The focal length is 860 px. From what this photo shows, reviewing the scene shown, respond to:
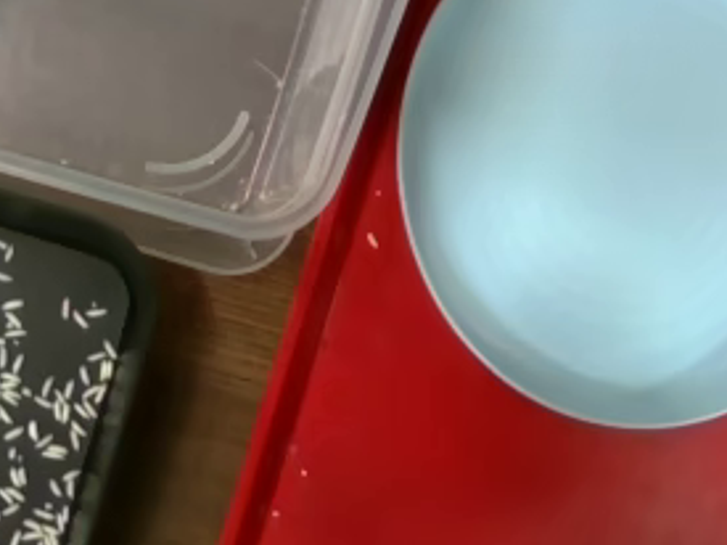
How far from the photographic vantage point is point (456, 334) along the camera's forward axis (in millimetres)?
307

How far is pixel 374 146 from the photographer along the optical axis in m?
0.30

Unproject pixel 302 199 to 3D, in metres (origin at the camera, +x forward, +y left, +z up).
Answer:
(0.197, 0.014, 0.016)

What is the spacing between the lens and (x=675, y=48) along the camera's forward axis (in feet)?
1.06

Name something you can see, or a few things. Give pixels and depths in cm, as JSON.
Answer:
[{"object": "wooden table", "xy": [162, 519], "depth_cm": 28.7}]

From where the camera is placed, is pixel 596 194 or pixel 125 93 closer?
pixel 125 93

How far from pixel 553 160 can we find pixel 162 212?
0.14m

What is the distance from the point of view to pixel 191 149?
28.6 centimetres

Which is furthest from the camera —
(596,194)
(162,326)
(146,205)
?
(596,194)

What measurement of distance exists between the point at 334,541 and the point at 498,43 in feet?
0.60

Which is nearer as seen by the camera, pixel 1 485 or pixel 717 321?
pixel 1 485

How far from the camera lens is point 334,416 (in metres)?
0.30

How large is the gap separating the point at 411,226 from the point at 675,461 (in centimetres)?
13.9

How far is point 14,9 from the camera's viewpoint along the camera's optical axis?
0.904ft

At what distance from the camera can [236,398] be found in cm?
29.2

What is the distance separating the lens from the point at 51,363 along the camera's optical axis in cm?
27.7

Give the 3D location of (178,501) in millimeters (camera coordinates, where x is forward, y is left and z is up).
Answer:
(288, 64, -79)

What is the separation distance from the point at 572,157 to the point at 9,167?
0.19 metres
